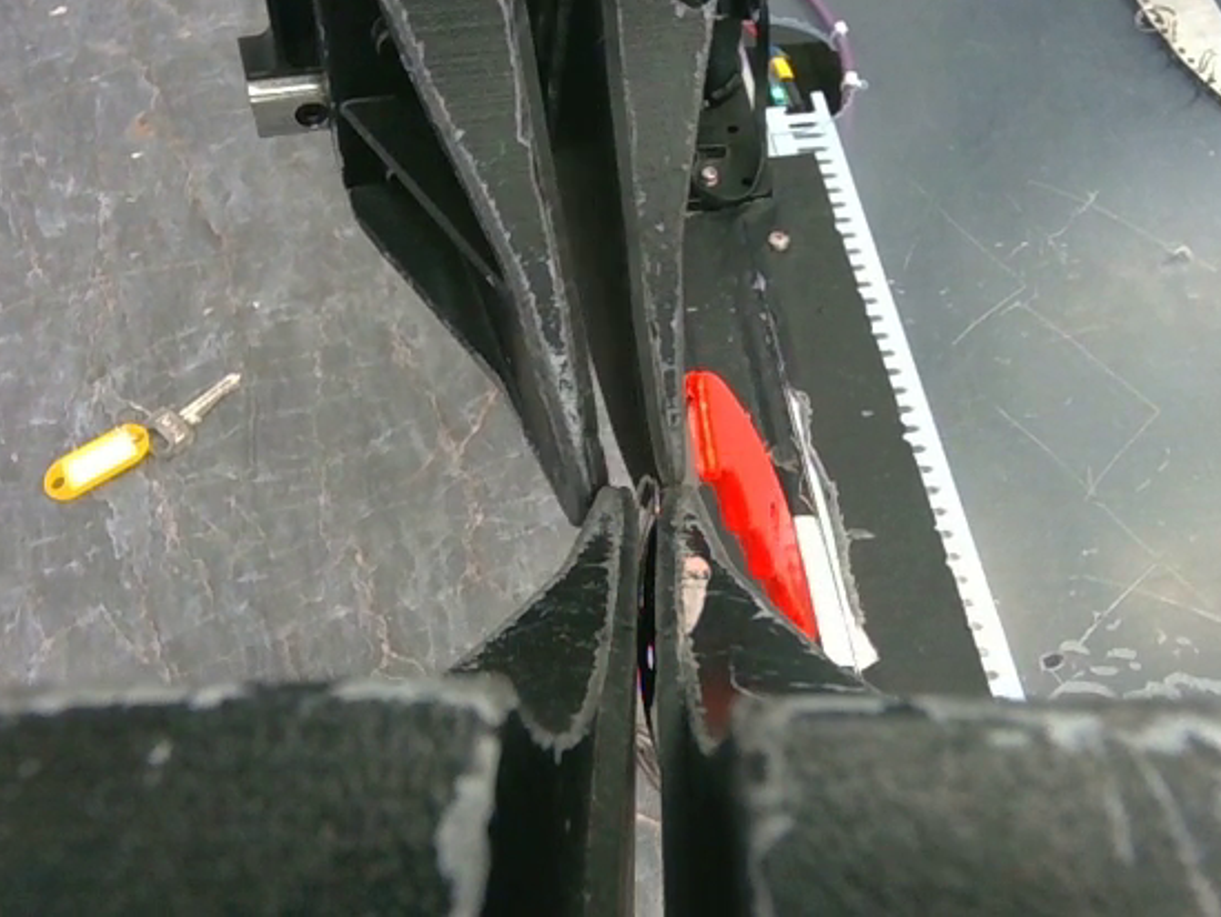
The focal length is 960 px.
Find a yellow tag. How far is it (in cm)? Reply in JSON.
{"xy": [114, 451], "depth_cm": 43.7}
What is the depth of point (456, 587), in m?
0.417
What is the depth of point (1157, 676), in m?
0.406
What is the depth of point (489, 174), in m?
0.132
